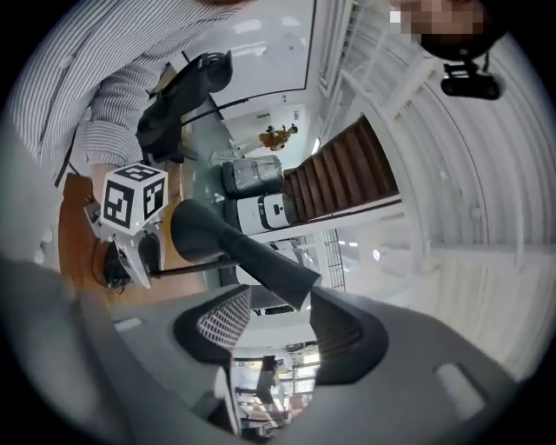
- I want to know how far the surface at x=371, y=198 is from the camera. Answer in metres. Return JSON.
- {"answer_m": 1.70}
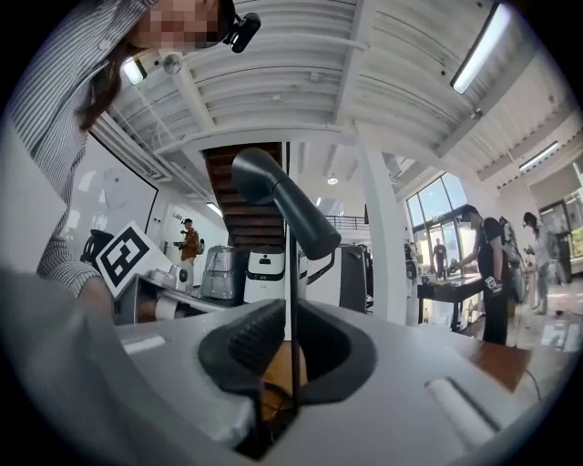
- I want to know how far the surface at x=327, y=273 is from the camera. Answer in metres. Return JSON.
- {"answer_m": 1.45}
